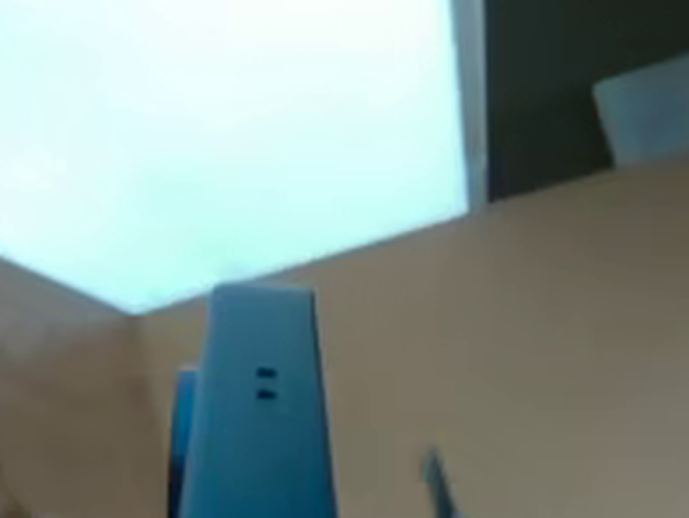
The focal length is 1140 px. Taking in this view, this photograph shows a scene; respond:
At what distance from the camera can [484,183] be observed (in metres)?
1.08

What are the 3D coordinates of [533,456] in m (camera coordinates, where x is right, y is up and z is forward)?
(0.172, -0.185, 1.069)

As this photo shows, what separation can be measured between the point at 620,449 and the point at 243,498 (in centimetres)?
100.7

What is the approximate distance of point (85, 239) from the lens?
0.87 metres

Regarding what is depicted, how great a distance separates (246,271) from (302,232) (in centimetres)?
11.8

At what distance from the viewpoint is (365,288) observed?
3.675ft

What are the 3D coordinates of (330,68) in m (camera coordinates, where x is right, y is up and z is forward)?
(-0.010, 0.111, 0.676)

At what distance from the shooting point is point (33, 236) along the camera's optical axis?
0.83 metres

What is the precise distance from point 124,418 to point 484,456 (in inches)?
13.34

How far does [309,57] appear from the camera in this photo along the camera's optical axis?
650 mm

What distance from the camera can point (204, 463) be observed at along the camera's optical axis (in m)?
0.10

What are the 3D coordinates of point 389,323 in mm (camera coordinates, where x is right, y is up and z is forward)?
(41, -64, 1109)

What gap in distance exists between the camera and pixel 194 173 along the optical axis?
31.12 inches

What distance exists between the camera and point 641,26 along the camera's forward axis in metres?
1.08

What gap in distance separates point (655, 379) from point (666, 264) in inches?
4.20

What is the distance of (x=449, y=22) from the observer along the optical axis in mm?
659
